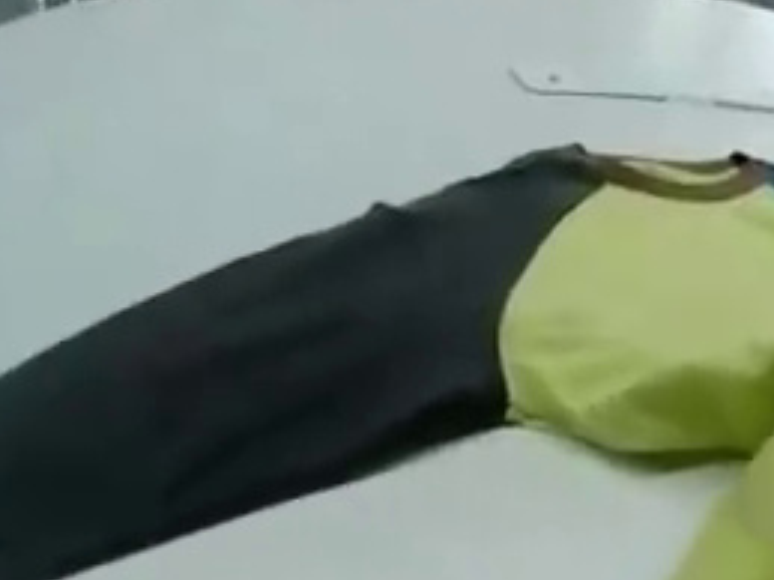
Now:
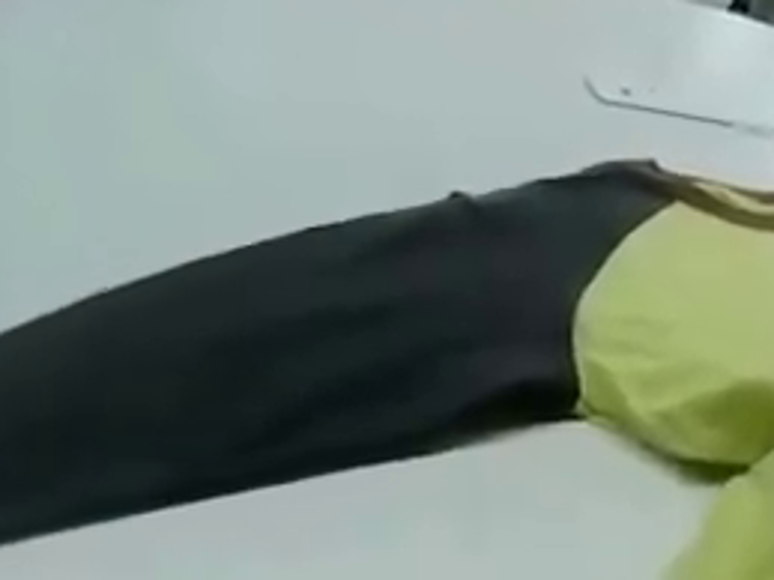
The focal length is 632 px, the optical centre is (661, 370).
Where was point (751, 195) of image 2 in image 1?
[685, 168]
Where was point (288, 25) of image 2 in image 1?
[215, 57]
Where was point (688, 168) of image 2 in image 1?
[618, 149]
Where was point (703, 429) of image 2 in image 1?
[646, 419]
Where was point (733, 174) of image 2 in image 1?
[667, 150]
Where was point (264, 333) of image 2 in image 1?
[197, 373]
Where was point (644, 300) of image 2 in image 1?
[575, 291]
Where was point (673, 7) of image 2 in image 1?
out of view
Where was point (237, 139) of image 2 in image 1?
[167, 180]
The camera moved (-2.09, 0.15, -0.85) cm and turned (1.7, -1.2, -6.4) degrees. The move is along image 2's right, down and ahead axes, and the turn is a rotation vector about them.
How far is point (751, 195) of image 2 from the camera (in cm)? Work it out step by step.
In image 1: (685, 168)
Lens distortion: too large to triangulate
Estimated depth ≈ 42.0 cm
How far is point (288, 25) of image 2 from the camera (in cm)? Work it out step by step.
In image 1: (215, 57)
Lens distortion: too large to triangulate
Estimated depth ≈ 43.4 cm
